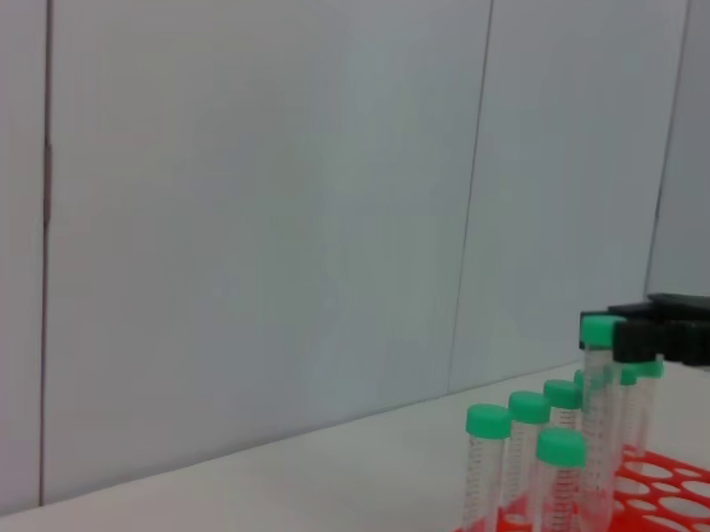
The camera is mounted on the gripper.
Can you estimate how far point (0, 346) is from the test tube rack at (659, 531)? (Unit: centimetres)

37.6 centimetres.

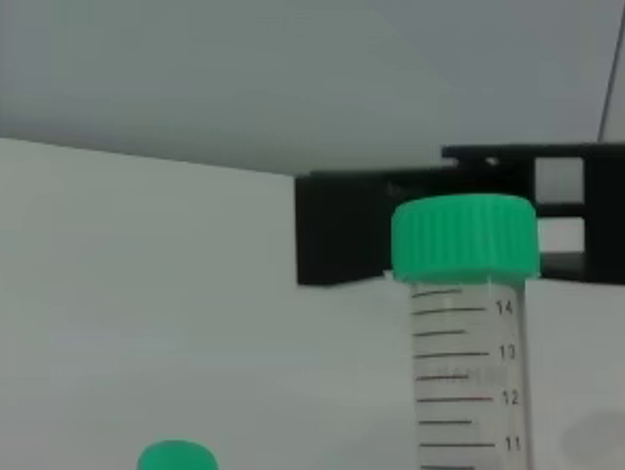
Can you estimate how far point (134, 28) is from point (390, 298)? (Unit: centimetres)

24.7 centimetres.

